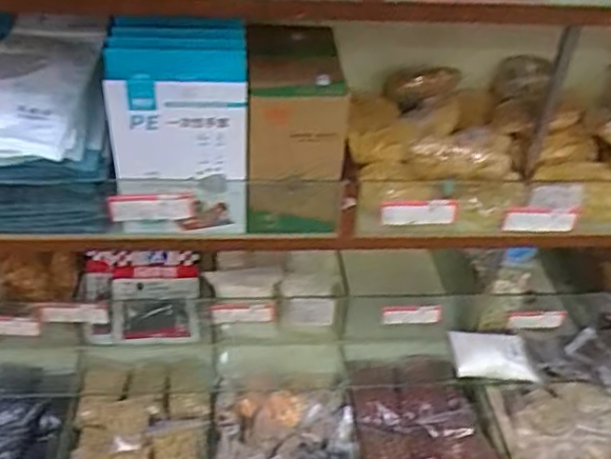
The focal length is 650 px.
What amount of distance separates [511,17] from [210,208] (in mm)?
373

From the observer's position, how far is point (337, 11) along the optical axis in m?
0.59

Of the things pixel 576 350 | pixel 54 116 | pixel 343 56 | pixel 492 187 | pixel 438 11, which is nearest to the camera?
pixel 438 11

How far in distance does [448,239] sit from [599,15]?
11.43 inches

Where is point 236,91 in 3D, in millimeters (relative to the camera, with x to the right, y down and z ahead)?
(-68, -137, 649)

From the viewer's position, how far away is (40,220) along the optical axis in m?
0.74

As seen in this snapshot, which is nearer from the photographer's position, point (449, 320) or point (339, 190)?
point (339, 190)

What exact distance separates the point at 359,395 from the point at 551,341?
11.49 inches

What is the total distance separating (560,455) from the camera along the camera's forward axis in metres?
0.86

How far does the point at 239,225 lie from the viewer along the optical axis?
0.76 m

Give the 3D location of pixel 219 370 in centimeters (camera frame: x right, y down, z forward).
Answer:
(-13.5, 22.0, 102.6)

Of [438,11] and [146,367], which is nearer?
[438,11]

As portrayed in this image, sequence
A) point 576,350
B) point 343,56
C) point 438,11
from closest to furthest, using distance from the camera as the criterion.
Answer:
1. point 438,11
2. point 343,56
3. point 576,350

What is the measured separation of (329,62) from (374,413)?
0.53 meters

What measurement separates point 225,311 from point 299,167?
333 millimetres

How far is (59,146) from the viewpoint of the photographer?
67.0cm

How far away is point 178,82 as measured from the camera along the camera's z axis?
64.5 centimetres

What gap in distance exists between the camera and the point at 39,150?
0.66m

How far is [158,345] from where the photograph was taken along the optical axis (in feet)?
3.26

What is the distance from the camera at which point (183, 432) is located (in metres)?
0.89

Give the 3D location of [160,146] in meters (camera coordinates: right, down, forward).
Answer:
(-0.152, -0.087, 0.686)

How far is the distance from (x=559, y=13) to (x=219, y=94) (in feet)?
1.09
